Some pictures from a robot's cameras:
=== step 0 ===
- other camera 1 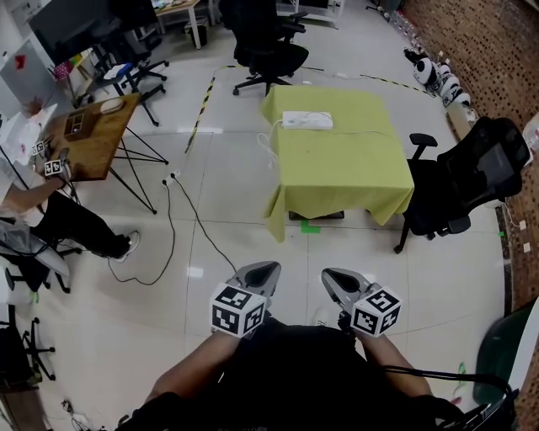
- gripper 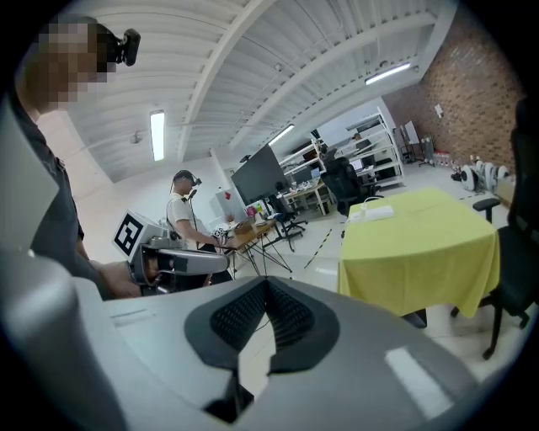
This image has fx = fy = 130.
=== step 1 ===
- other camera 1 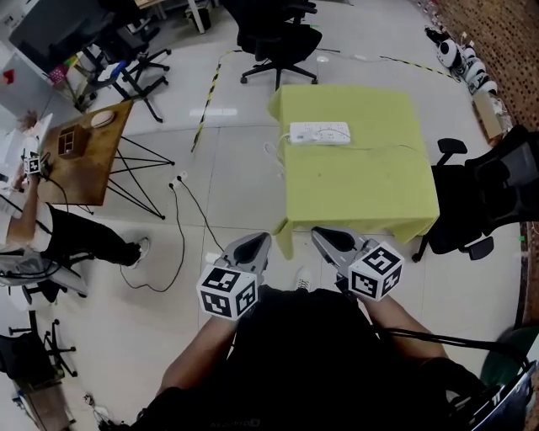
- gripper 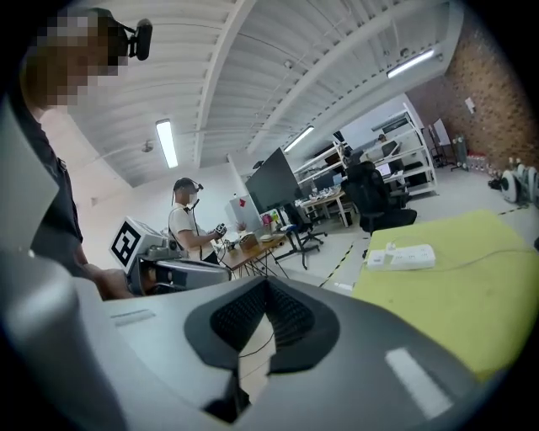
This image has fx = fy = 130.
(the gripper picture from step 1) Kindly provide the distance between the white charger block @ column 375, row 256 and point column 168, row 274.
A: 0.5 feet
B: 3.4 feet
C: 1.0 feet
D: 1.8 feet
D

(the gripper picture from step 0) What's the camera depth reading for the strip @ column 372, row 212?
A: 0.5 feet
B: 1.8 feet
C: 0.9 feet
B

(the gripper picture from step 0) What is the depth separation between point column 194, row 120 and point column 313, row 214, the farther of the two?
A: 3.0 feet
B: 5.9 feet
B

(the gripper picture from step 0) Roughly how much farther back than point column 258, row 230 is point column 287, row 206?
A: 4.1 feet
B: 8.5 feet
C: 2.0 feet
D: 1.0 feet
A

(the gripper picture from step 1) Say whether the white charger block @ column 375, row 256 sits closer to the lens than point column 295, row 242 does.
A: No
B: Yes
B

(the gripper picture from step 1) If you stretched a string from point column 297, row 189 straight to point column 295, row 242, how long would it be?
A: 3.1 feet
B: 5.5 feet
B

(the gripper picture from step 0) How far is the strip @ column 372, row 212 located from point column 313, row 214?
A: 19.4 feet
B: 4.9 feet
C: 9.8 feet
C

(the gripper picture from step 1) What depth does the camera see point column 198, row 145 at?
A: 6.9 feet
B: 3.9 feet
A

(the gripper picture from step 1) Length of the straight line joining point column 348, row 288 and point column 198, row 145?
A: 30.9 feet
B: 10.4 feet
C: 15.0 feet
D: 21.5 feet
B

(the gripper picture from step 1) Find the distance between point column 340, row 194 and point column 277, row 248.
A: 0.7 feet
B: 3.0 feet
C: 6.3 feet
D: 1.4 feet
C

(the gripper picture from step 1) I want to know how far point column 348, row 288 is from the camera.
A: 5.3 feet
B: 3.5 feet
B

